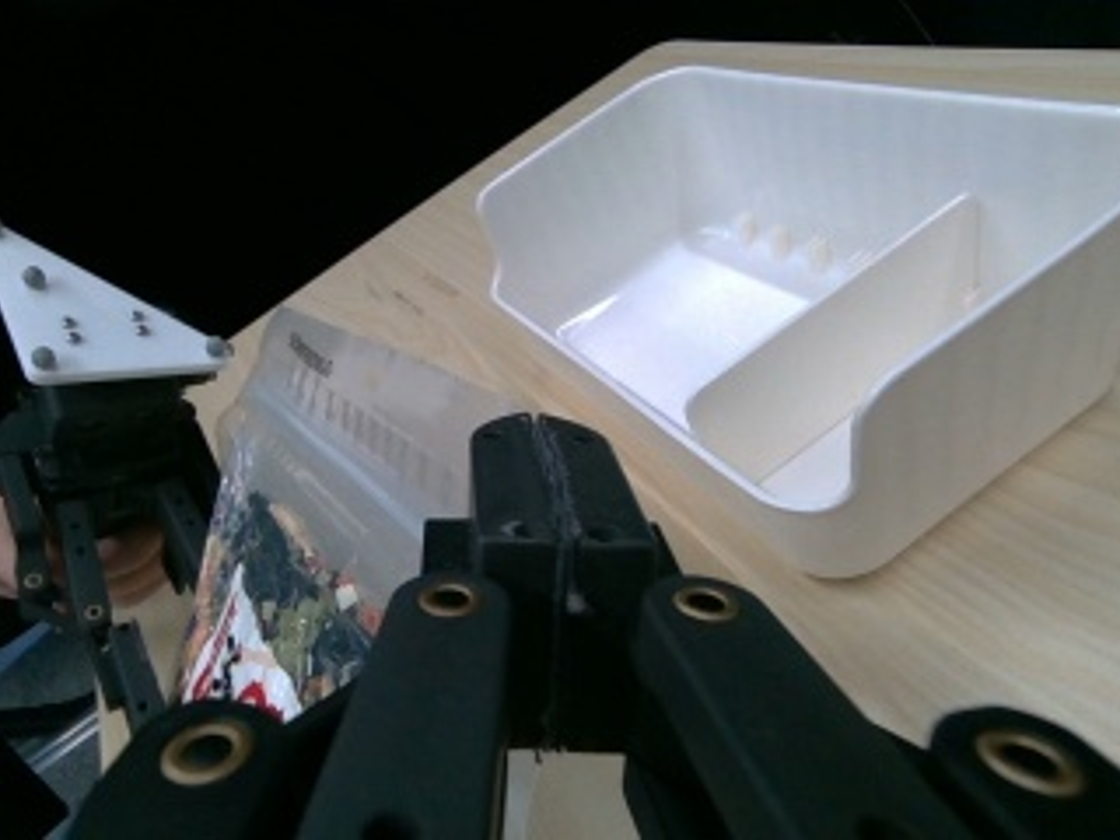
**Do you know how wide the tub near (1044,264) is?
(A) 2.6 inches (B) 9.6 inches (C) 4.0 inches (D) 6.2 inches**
B

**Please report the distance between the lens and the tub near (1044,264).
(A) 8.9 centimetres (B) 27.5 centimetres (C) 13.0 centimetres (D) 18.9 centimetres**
D

